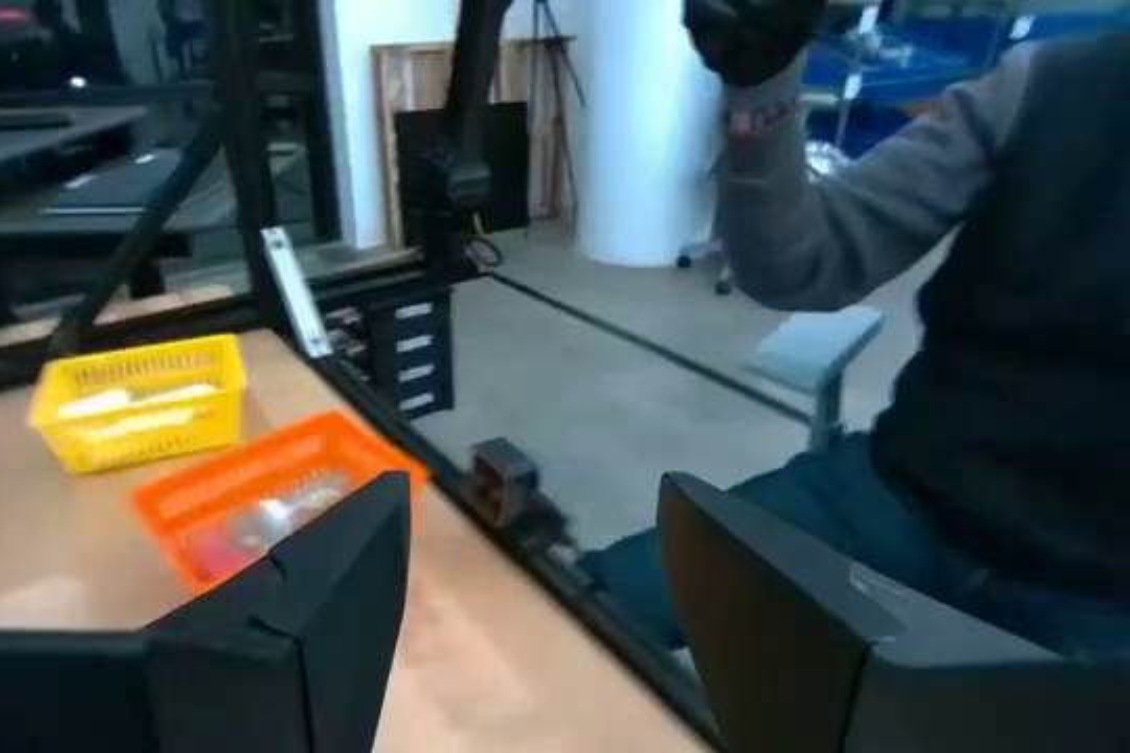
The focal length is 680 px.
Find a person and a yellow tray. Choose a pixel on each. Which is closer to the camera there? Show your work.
Person: pixel (963, 377), depth: about 58.8 cm
Yellow tray: pixel (141, 404), depth: about 52.4 cm
Depths: 52.4 < 58.8
Answer: yellow tray
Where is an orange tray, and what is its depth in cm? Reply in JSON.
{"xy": [340, 448], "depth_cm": 50.2}
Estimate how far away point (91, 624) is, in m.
0.419
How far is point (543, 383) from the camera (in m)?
2.151
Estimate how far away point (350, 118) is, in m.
2.634
